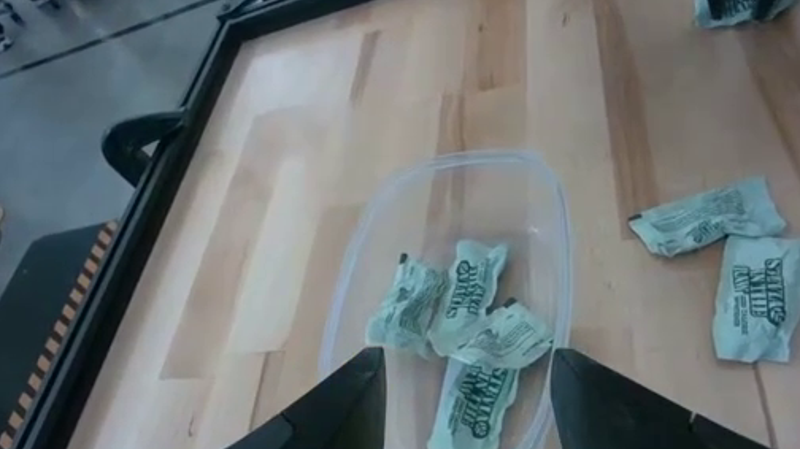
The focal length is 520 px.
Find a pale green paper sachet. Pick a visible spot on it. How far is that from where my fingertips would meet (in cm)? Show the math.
Where the fingertips would meet: pixel (471, 370), depth ≈ 11.0 cm
Pale green paper sachet: pixel (678, 227), depth ≈ 23.1 cm
Forward = object depth - fingertip depth = 23.1 - 11.0 = 12.1 cm
Right of the fingertips ≈ 10.5 cm
Down from the fingertips ≈ -4.3 cm
Distance = √(forward² + right² + down²) = √(12.1² + 10.5² + (-4.3)²) = 16.6 cm
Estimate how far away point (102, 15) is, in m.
3.19
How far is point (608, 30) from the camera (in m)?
0.32
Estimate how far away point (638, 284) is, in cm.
22.8
